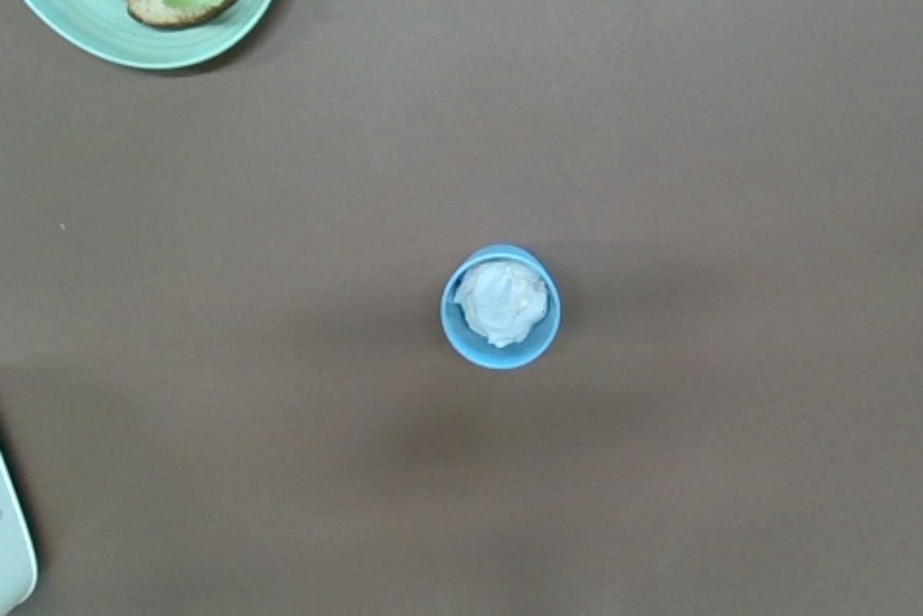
### Edge to edge, how wide is the blue cup near column 518, row 354?
1. 8.9 cm
2. 18.2 cm
1

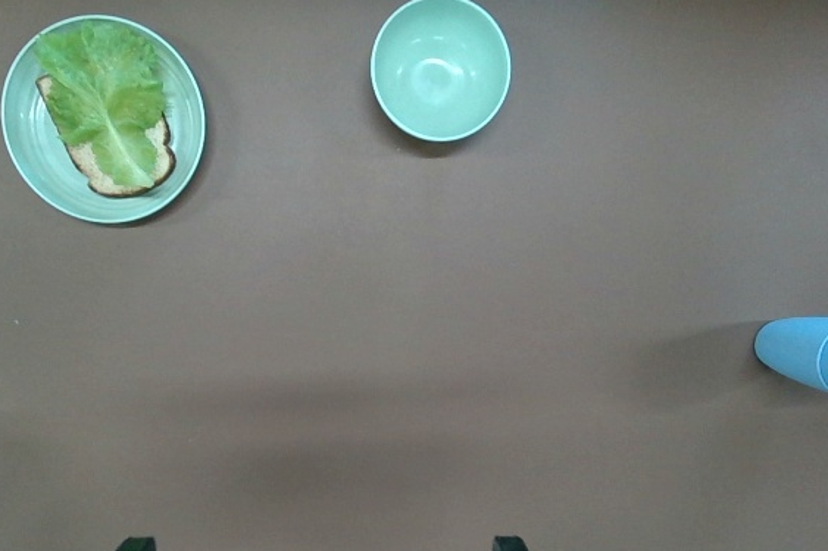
### Edge to edge, how wide is the green bowl near column 440, row 59?
1. 24.3 cm
2. 45.4 cm
3. 13.0 cm
3

